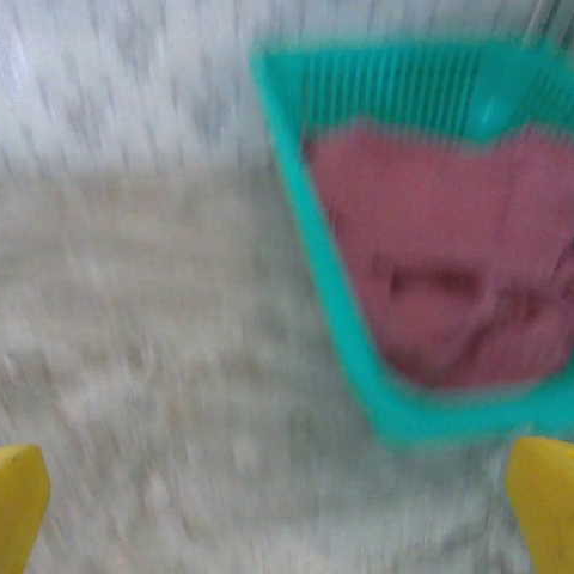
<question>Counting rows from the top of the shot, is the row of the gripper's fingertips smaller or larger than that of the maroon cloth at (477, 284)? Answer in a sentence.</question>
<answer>The row number is larger for the gripper's fingertips.</answer>
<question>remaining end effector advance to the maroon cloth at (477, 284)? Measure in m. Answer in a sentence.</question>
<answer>The maroon cloth at (477, 284) lies ahead of the gripper tips, along the gripper axis, by 0.209 metres.</answer>
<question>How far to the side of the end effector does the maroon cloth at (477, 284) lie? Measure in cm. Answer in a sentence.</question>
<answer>To line the gripper up with the maroon cloth at (477, 284), it needs to move 13.5 centimetres right.</answer>
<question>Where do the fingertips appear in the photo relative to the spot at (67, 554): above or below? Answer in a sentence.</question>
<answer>In the photo, the fingertips are above the spot at (67, 554).</answer>
